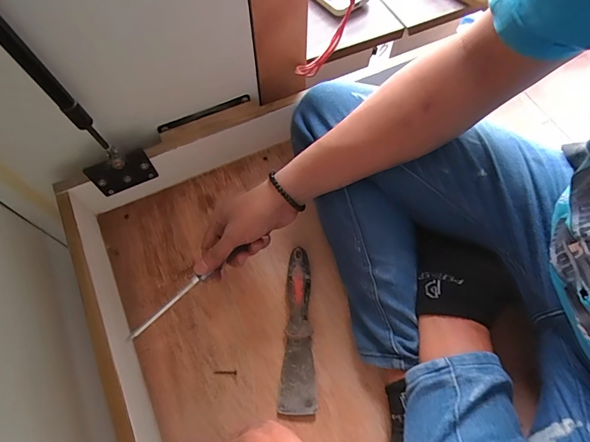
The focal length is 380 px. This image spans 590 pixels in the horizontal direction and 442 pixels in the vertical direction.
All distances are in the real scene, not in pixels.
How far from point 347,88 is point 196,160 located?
251 millimetres

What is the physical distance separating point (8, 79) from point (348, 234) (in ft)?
1.34

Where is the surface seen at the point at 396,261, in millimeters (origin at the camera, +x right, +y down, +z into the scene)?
(120, 47, 444)

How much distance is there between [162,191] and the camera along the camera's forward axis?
59.2 cm

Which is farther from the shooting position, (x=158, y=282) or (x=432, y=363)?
(x=158, y=282)

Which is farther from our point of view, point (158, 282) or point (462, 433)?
point (158, 282)

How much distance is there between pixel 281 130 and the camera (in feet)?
2.05

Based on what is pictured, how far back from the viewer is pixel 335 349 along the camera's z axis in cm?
49.9

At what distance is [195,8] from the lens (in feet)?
1.36

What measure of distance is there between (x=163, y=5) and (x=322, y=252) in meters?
0.36

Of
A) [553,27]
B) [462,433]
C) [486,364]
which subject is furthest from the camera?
[486,364]

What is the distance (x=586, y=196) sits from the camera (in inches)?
12.20

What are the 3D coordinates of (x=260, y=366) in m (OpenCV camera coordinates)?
(-0.044, 0.189, 0.487)

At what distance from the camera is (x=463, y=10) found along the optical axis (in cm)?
67.7

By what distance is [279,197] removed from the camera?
0.43 m

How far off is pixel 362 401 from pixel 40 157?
0.53 meters

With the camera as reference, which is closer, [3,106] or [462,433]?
[462,433]

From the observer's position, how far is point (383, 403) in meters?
0.47

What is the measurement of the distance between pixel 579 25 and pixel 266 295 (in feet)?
1.40

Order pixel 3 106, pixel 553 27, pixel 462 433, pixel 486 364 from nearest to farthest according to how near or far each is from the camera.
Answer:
pixel 553 27 → pixel 462 433 → pixel 486 364 → pixel 3 106

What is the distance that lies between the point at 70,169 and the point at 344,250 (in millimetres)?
419

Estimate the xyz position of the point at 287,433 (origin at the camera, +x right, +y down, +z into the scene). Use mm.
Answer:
(-7, 201, 354)

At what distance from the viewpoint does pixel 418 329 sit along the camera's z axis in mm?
436
